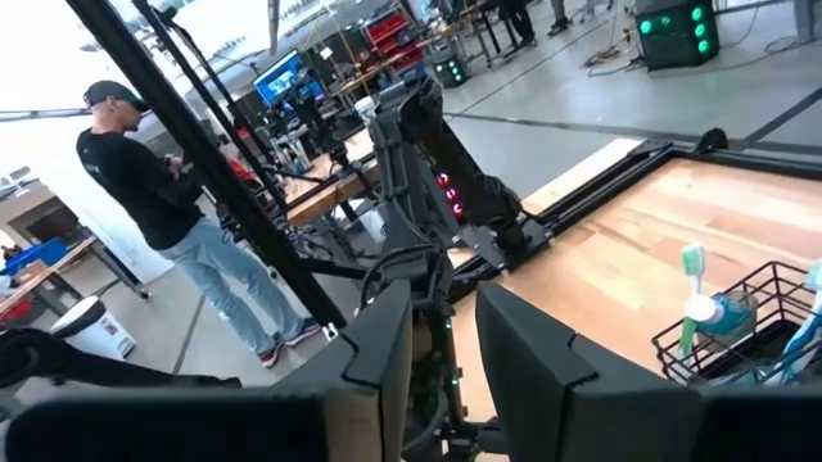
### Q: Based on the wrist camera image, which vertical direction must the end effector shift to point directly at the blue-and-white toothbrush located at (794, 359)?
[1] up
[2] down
[2] down

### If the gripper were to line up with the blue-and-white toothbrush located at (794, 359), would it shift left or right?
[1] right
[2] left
[1] right

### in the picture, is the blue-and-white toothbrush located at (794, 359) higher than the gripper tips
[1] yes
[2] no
[2] no

